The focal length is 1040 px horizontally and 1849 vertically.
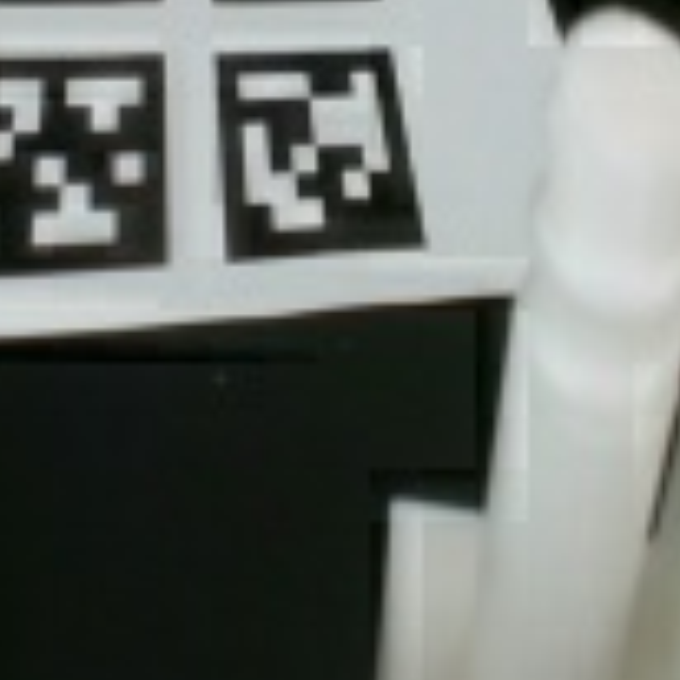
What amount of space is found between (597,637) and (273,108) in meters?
0.19

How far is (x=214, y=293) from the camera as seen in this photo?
23.6 cm

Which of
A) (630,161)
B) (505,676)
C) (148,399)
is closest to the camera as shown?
(630,161)

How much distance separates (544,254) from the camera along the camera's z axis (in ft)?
0.25

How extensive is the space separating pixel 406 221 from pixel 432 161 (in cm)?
1.6

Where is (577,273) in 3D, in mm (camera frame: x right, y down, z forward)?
(17, -3, 73)

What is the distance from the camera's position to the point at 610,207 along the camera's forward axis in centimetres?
7.1

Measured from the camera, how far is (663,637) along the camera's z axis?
102 mm

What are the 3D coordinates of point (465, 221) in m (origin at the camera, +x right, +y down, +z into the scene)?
(0.031, -0.016, 0.254)

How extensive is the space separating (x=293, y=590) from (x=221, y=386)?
0.115 feet

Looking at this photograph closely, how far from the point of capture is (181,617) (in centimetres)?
19.7

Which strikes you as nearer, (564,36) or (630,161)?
(630,161)

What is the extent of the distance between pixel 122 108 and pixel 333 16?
0.06m

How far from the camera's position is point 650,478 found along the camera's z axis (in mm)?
81

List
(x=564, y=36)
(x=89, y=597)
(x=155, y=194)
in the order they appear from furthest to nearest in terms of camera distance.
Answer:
(x=564, y=36), (x=155, y=194), (x=89, y=597)

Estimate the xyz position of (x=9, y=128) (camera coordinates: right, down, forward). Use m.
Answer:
(-0.080, -0.029, 0.257)

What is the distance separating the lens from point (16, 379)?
22.0 cm

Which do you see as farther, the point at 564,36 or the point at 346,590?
the point at 564,36

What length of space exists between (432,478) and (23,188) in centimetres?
10.5

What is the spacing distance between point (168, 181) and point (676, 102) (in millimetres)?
194

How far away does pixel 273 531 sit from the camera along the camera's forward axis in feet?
0.68

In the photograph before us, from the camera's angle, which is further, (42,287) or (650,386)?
(42,287)

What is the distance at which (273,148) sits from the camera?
26.1 cm
